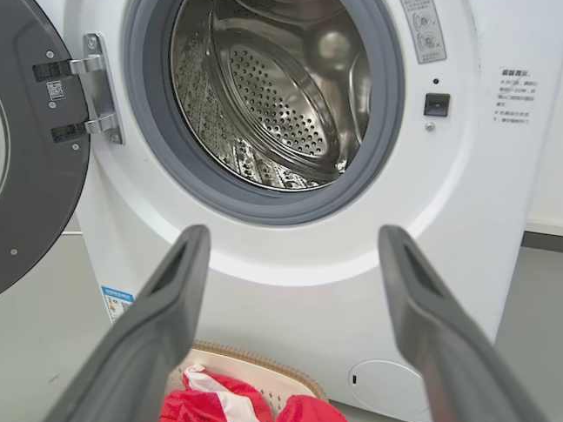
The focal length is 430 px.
Question: Give me the depth of point [149, 35].
Answer: That's 513 mm.

Question: closer one? point [70, 415] / the machine at [490, 192]
Answer: Point [70, 415] is nearer.

Question: Is distance camera to point [424, 208] smaller than 300 mm? Write 1 for yes and 0 for no.
Answer: 0

Question: How far apart are point [70, 415] and the machine at [490, 192] in real space, point to point?
Answer: Looks like 422 mm.

Question: At what distance from the camera does point [456, 48] appear?
Answer: That's 382 mm.

Question: I'm checking: point [385, 16] further than 600 mm from the camera? Write 1 for yes and 0 for no.
Answer: 0

Question: how far is it point [456, 48] to point [424, 208]
Answer: The distance is about 164 mm.

Question: How far from the camera would you say point [231, 365] is?
Answer: The camera is 589 mm from point [231, 365].

